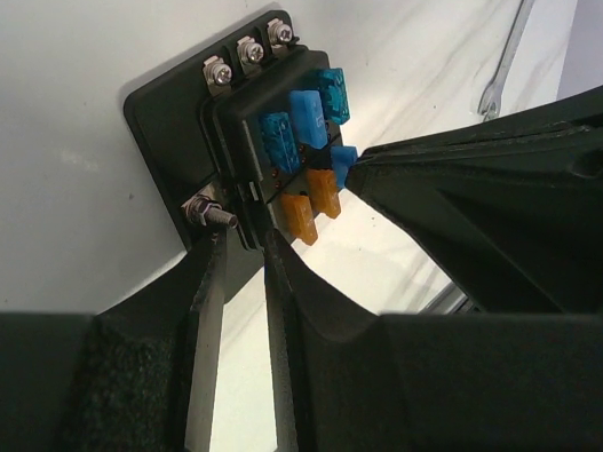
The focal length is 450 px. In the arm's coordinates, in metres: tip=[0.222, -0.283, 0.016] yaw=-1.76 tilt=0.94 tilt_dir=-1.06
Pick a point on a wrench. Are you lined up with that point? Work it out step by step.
Wrench: pixel (515, 26)
Where the gripper would land if lowered straight down: (227, 233)
Gap right in the picture ~ 0.312 m
Gap up in the picture ~ 0.067 m
Picture right, in the arm's axes = (cos(yaw), sin(yaw)) = (cos(-1.76), sin(-1.76)) = (-0.188, -0.982)
Picture up, in the arm's axes = (-sin(yaw), cos(yaw)) = (0.982, -0.188)
Move = gap right * picture right + gap up * picture up = 0.312 * (-0.188, -0.982) + 0.067 * (0.982, -0.188) = (0.007, -0.319) m
Goal = tip + move = (0.222, -0.283) + (0.007, -0.319) = (0.229, -0.602) m
Distance to move = sqrt(0.007**2 + (-0.319)**2) = 0.319 m
Lined up (within 0.02 m)? 0.319 >= 0.02, so no
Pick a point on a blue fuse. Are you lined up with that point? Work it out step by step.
Blue fuse: pixel (341, 161)
Where the gripper would land if lowered straight down: (227, 233)
Gap right in the picture ~ 0.036 m
Gap up in the picture ~ 0.021 m
Picture right, in the arm's axes = (cos(yaw), sin(yaw)) = (cos(-1.76), sin(-1.76)) = (-0.188, -0.982)
Picture up, in the arm's axes = (-sin(yaw), cos(yaw)) = (0.982, -0.188)
Move = gap right * picture right + gap up * picture up = 0.036 * (-0.188, -0.982) + 0.021 * (0.982, -0.188) = (0.014, -0.039) m
Goal = tip + move = (0.222, -0.283) + (0.014, -0.039) = (0.236, -0.322) m
Distance to move = sqrt(0.014**2 + (-0.039)**2) = 0.041 m
Lined up (within 0.02 m)? 0.041 >= 0.02, so no
